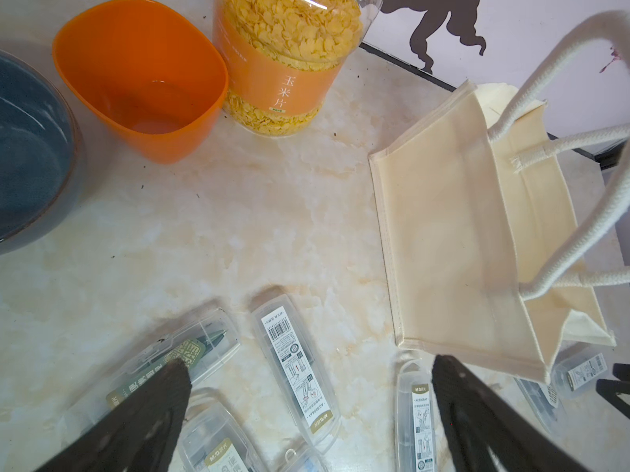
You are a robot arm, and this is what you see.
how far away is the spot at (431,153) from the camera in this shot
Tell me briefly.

Maybe 286 mm.

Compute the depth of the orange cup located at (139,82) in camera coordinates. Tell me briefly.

Maybe 261 mm.

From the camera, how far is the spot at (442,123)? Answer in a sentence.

The camera is 269 mm from the spot at (442,123).

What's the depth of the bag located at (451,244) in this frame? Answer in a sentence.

Its depth is about 267 mm.

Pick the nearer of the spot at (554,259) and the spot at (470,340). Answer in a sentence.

Pretty sure it's the spot at (554,259).

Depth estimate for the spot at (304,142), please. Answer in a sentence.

The spot at (304,142) sits about 331 mm away.

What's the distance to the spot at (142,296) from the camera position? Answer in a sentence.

That's 233 mm.

